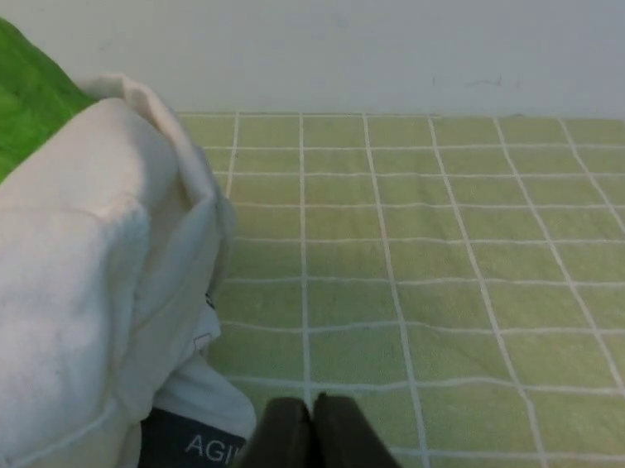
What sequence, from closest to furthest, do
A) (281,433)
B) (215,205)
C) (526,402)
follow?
(281,433), (215,205), (526,402)

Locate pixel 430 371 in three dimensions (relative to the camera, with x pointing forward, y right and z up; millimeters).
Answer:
(376, 59, -69)

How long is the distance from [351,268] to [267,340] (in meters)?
0.08

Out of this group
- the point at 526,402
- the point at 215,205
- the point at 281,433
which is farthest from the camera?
the point at 526,402

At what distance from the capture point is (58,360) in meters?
0.19

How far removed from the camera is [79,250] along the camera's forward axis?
193 millimetres

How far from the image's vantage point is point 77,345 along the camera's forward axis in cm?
19.2

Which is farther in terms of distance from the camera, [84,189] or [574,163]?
[574,163]

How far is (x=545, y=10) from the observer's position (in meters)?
0.55

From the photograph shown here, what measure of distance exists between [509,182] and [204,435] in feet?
1.06

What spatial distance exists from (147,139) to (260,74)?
0.34 m

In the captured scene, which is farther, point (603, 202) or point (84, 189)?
point (603, 202)

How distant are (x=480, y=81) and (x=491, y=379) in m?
0.28

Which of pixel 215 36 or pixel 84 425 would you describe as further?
pixel 215 36

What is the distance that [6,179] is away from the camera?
0.22 metres

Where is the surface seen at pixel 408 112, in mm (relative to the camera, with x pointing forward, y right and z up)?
(592, 75, 95)

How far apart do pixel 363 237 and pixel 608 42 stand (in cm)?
25.3

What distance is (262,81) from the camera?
0.57 metres

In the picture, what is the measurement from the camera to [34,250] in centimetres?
19.3

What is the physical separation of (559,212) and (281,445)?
0.44m

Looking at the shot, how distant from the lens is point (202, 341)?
0.875 ft

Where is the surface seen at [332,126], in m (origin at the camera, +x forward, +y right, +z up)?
(0.573, 0.015, 0.081)

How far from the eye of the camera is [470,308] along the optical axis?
1.368ft
